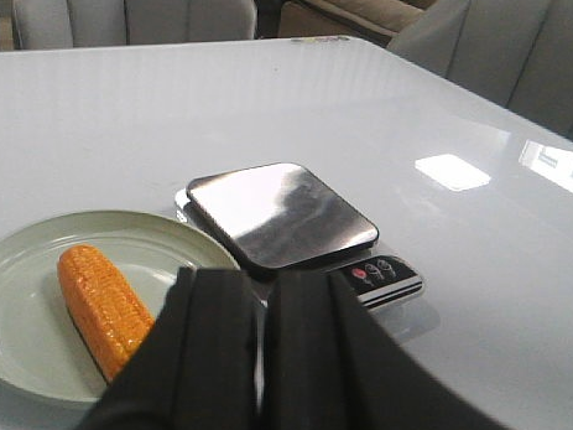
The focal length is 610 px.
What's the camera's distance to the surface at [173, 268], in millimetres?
Roughly 494 mm
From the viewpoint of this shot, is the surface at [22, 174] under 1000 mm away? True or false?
True
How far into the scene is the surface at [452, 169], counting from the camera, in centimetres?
Roughly 76.3 cm
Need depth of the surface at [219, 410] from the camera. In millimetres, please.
Roughly 77 mm
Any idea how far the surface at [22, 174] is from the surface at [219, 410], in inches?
Roughly 22.4 in
